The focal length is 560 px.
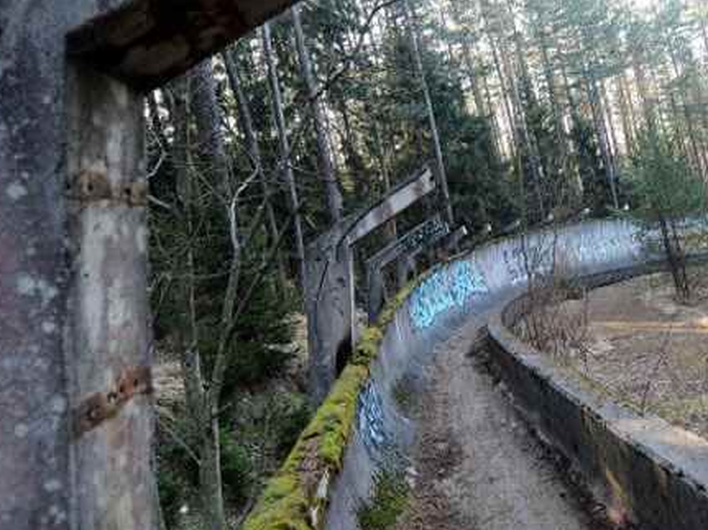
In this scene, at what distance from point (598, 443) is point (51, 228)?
4016mm

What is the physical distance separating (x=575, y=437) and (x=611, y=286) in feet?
43.4

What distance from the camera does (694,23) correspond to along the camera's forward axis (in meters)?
36.4

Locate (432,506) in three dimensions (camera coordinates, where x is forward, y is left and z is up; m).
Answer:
(4.81, -0.69, -2.10)

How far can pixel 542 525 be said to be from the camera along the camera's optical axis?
4.15m

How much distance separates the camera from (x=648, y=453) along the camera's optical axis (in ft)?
11.0

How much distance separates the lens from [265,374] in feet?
35.6

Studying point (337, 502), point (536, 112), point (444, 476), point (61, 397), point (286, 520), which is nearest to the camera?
point (61, 397)

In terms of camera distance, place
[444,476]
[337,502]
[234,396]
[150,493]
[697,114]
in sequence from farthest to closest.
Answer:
1. [697,114]
2. [234,396]
3. [444,476]
4. [337,502]
5. [150,493]

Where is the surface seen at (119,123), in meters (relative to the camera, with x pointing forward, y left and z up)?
(1.66, 0.65, 0.40)

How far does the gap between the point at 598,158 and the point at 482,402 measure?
26482 millimetres

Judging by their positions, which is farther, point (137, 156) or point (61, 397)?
point (137, 156)

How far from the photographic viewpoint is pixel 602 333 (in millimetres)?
10355

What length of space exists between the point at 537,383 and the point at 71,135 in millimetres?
5251

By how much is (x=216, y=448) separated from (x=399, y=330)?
16.1ft

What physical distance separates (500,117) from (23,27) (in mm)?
41388

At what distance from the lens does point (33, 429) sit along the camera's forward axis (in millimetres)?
1421

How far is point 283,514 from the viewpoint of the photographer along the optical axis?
108 inches

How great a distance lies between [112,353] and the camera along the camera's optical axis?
158 centimetres

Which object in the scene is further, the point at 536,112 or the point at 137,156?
the point at 536,112

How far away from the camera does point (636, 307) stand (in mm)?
12717

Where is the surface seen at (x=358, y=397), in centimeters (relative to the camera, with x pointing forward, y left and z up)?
(496, -6, -117)

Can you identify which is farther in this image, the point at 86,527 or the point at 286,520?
the point at 286,520
